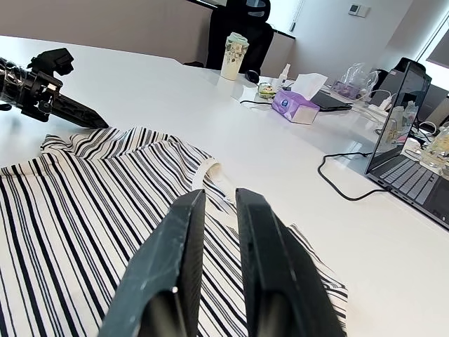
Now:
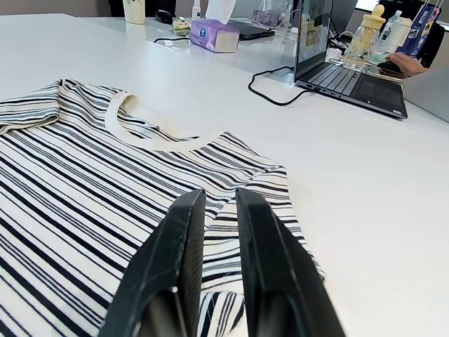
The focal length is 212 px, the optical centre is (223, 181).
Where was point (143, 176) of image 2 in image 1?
[213, 253]
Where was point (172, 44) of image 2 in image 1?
[254, 106]
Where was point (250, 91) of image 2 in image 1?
[319, 175]
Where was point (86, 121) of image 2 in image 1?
[179, 181]
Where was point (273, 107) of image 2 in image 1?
[340, 201]
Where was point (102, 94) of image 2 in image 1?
[195, 156]
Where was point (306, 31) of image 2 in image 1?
[389, 131]
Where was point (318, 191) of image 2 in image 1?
[375, 322]
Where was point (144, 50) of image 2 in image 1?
[229, 109]
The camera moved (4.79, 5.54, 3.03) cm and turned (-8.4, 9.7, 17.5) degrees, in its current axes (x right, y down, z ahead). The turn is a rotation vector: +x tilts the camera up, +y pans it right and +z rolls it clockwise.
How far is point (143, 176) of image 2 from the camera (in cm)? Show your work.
Match in image 1: (213, 253)
Lens distortion: small
Corrected for the turn = (213, 253) rotated by (8.4, -9.7, -17.5) degrees = (195, 226)
Parallax in x = 195 - 143 = 52 px
Pixels from centre = 195 - 223 = -28 px
Depth = (focal length * move right - pixels from centre * move ahead) / parallax = (212 * 4.79 - (-28) * 3.03) / 52 = (1015.48 - (-84.84)) / 52 = 1100.32 / 52 = 21.2 cm
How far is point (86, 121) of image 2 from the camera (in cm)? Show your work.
Match in image 1: (179, 181)
Lens distortion: small
Corrected for the turn = (179, 181) rotated by (8.4, -9.7, -17.5) degrees = (137, 169)
Parallax in x = 137 - 86 = 51 px
Pixels from centre = 137 - 223 = -86 px
Depth = (focal length * move right - pixels from centre * move ahead) / parallax = (212 * 4.79 - (-86) * 3.03) / 51 = (1015.48 - (-260.58)) / 51 = 1276.06 / 51 = 25.0 cm
